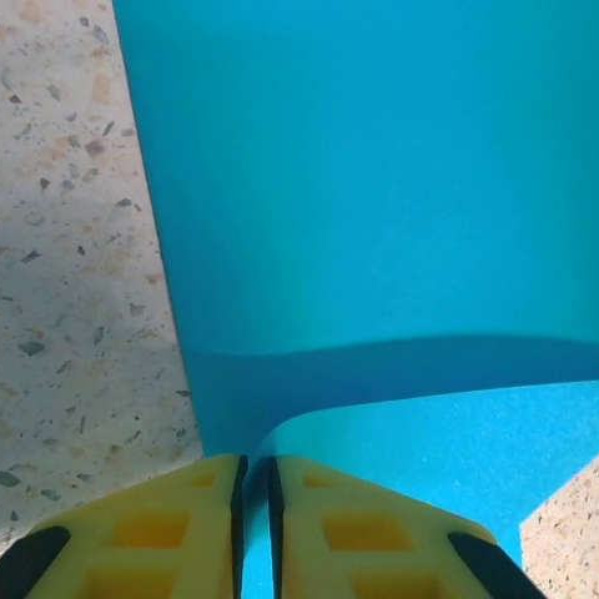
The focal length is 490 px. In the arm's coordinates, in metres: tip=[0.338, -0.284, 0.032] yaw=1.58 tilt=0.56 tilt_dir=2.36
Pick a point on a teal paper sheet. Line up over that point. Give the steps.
Teal paper sheet: at (399, 187)
Where the gripper would land: (225, 442)
Offset right in the picture ≈ 0.047 m
Offset up in the picture ≈ 0.059 m
Picture right, in the arm's axes = (cos(yaw), sin(yaw)) = (cos(1.58), sin(1.58)) = (-0.009, 1.000)
Picture up, in the arm's axes = (-sin(yaw), cos(yaw)) = (-1.000, -0.009)
Move = offset right * picture right + offset up * picture up = 0.047 * (-0.009, 1.000) + 0.059 * (-1.000, -0.009) = (-0.059, 0.046) m
Goal = tip + move = (0.338, -0.284) + (-0.059, 0.046) = (0.279, -0.238) m
Length of the move = sqrt((-0.059)^2 + 0.046^2) = 0.075 m
Lined up to begin with (within 0.02 m)? 0.075 >= 0.02, so no
